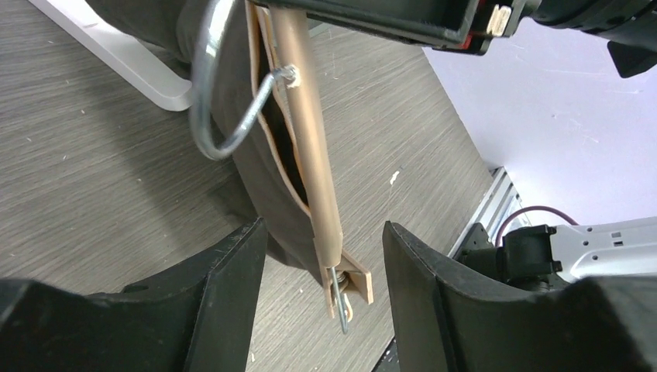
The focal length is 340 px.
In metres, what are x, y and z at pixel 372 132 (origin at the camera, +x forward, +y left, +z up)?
(0.500, -0.066, 0.084)

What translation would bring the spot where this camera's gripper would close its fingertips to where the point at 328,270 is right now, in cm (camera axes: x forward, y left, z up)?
(2.7, -0.2, -2.5)

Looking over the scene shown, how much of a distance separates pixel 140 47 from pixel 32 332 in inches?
13.00

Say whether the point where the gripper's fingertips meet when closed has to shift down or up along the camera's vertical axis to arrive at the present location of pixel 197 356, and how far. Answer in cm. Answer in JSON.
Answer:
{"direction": "down", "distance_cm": 1.9}

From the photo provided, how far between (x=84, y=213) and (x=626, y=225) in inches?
20.99

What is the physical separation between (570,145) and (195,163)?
681mm

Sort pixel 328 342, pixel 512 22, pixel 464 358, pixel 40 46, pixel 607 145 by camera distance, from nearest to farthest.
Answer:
pixel 464 358, pixel 512 22, pixel 40 46, pixel 328 342, pixel 607 145

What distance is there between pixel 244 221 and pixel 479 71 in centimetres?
58.6

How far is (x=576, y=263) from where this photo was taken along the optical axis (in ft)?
1.279

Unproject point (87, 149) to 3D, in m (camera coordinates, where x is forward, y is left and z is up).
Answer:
(0.271, 0.197, 0.032)

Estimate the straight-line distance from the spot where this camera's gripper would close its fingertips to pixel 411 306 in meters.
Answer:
0.061

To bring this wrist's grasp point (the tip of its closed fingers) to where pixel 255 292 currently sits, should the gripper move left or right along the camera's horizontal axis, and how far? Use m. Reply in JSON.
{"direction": "left", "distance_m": 0.025}

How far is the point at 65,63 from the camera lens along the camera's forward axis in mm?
278

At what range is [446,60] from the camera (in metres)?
0.700

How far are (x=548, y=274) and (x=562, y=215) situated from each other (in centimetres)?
37.6

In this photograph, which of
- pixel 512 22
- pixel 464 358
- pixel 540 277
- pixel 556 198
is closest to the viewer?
pixel 464 358

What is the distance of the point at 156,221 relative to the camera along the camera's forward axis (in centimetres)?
28.8

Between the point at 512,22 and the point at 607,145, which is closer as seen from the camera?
the point at 512,22

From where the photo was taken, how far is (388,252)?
13.3 cm

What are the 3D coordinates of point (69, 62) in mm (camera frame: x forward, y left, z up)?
(280, 219, 106)

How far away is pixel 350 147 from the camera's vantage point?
0.461 meters

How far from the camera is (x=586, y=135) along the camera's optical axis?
0.618 m

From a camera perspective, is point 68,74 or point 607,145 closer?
point 68,74

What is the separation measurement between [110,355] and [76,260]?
25.4cm

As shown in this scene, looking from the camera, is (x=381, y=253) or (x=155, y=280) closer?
(x=155, y=280)

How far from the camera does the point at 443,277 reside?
82 mm

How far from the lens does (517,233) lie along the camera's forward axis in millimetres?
454
